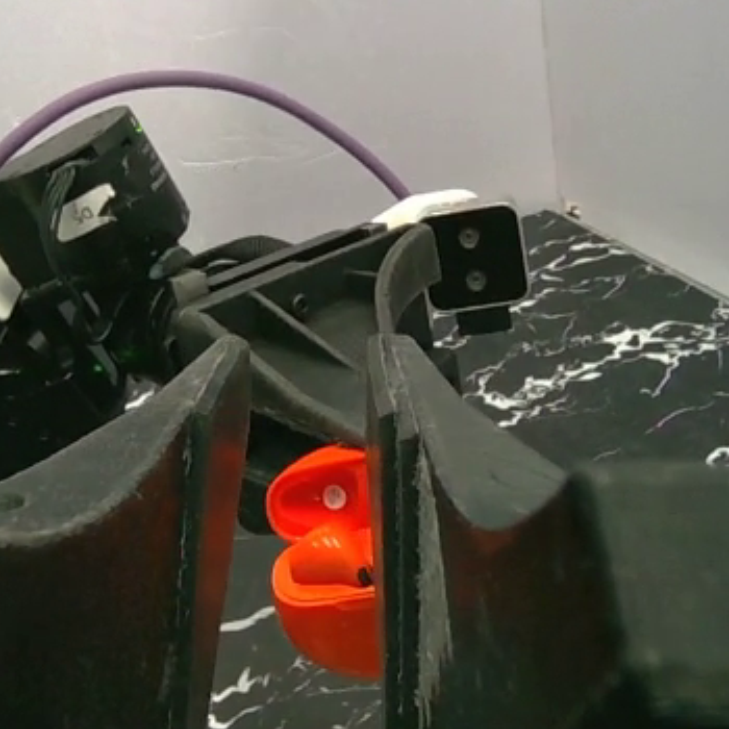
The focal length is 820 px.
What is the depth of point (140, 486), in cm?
7.7
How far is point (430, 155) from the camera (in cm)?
80.9
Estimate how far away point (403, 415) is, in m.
0.100
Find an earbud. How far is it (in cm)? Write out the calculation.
Pixel: (330, 555)
Endpoints: (330, 525), (330, 584)
Size in the image = 584 - 525 = 59 px
Actual size ≈ 1.2 cm
Distance from the camera = focal length · actual size / size in the image = 820 · 1.2 / 59 = 16.7 cm
